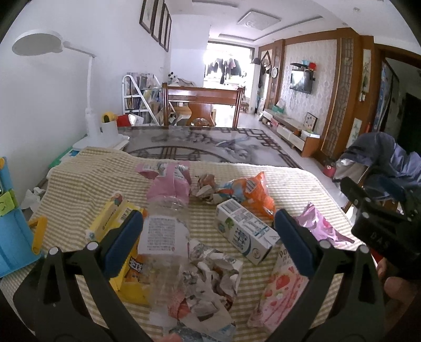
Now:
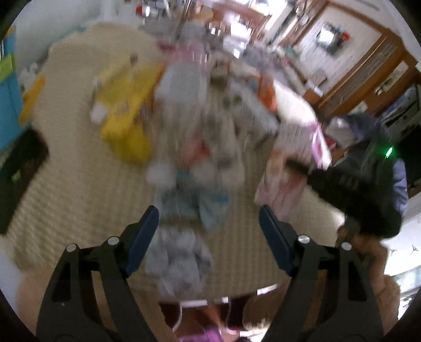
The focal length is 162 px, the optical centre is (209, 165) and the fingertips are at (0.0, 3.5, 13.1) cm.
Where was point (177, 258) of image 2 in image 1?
out of view
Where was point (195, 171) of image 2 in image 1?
[182, 320]
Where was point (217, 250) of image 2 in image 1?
out of view
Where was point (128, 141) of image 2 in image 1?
[126, 294]
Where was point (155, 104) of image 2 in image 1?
[141, 258]
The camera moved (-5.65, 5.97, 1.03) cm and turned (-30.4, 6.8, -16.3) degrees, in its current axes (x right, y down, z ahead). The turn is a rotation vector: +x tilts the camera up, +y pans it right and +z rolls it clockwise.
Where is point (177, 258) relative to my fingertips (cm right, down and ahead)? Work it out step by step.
Match in image 1: out of view, so can't triangulate
Depth ≈ 14.8 cm
Right of the camera ≈ -3.3 cm
Down from the camera ≈ 9.8 cm
Offset = (right, down, depth) - fingertips = (-3.3, 9.8, 14.8) - (0.0, 3.5, 13.1) = (-3.3, 6.3, 1.7) cm
Would closing now pinch that exact spot? no
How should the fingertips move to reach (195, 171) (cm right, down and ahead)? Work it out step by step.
Match in image 1: (182, 320)
Lens distortion: too large to triangulate
Depth ≈ 13.1 cm
Right of the camera = (x - centre x) × depth / focal length = (195 - 209) × 13.1 / 162 = -1.1 cm
Down from the camera = (y - centre y) × depth / focal length = (171 - 165) × 13.1 / 162 = 0.5 cm
Offset = (right, down, depth) - fingertips = (-1.1, 0.5, 13.1) - (0.0, 3.5, 13.1) = (-1.1, -3.0, 0.0) cm
Would closing now pinch that exact spot? no
